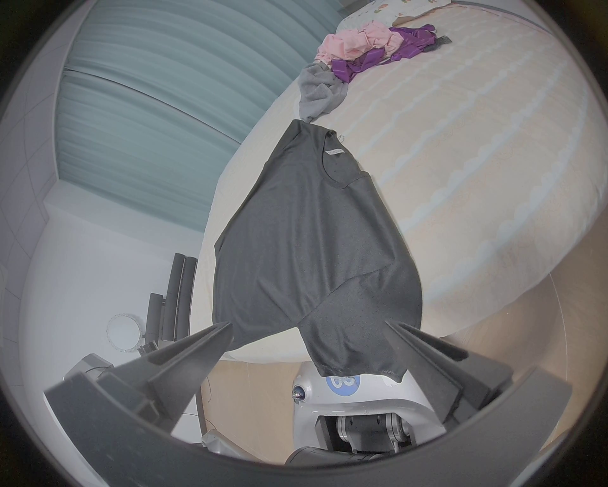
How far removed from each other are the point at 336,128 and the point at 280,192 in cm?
19.8

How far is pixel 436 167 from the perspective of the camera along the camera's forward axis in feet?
0.510

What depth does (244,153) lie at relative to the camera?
925 mm

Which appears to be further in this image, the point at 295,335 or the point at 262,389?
the point at 262,389

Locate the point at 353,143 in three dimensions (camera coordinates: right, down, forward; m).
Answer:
(0.090, -0.183, 0.268)

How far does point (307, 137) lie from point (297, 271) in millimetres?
336

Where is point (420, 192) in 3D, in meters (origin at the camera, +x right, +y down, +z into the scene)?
(0.138, -0.060, 0.167)

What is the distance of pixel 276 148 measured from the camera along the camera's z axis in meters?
0.422

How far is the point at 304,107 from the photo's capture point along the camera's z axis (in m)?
0.390

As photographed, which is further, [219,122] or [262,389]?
[219,122]

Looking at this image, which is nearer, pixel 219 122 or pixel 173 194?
pixel 219 122

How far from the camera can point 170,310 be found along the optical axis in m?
1.612

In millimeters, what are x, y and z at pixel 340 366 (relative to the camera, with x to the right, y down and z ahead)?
(49, 167, 189)

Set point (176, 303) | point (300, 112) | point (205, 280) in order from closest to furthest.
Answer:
1. point (300, 112)
2. point (205, 280)
3. point (176, 303)

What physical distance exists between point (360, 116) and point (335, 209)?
21.5 cm

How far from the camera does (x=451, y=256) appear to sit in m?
0.130

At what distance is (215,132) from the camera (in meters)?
1.298

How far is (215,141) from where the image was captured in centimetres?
137.5

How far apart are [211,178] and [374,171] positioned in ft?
6.722

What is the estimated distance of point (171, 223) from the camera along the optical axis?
84.44 inches

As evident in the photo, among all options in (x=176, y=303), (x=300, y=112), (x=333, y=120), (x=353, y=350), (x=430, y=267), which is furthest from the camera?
(x=176, y=303)

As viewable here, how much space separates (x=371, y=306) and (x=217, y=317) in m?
0.494

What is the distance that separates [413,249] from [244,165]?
0.883 metres
